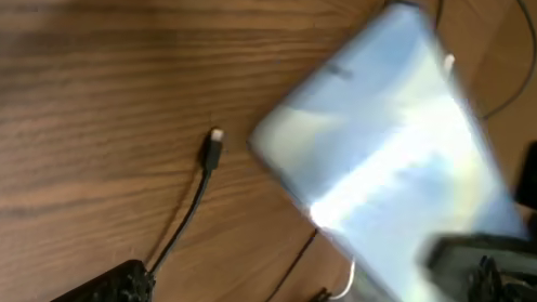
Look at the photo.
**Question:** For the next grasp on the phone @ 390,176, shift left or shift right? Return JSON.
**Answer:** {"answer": "right"}

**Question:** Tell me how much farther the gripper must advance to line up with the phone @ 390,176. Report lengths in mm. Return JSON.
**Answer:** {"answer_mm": 40}

